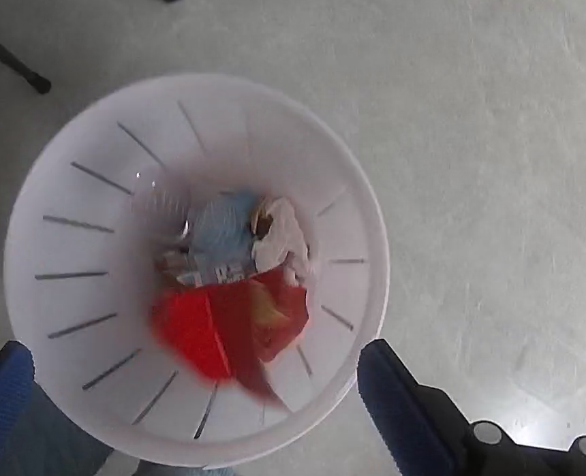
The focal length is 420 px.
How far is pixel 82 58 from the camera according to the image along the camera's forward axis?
0.773 m

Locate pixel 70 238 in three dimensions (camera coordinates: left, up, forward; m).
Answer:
(0.168, 0.000, 0.288)

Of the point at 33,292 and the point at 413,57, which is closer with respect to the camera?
the point at 33,292

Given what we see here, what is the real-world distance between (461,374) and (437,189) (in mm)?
361

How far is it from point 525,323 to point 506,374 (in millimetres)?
107

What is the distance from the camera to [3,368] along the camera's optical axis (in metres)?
0.081

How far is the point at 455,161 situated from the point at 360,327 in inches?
23.88

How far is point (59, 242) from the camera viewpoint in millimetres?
277

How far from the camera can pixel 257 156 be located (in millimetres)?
343

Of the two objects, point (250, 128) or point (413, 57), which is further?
point (413, 57)

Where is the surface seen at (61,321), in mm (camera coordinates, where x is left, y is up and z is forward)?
(169, -64, 274)

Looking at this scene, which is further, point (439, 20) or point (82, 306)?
point (439, 20)

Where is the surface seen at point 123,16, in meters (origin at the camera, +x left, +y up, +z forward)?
(0.350, 0.496, 0.779)

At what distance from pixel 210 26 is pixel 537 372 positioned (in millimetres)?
1003

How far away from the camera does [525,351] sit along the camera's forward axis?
0.766 meters

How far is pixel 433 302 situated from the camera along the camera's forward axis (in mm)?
764

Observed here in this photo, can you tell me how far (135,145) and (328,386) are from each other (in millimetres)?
219

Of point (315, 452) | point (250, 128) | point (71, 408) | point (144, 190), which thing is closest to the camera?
point (71, 408)

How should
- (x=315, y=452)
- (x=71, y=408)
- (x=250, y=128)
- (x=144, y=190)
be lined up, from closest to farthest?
(x=71, y=408) < (x=250, y=128) < (x=144, y=190) < (x=315, y=452)

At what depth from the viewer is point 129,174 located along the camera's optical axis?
31.7 cm

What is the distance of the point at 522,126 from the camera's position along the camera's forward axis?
2.575 ft

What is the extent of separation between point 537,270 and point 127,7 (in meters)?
1.045

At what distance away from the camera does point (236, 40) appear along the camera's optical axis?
781 mm
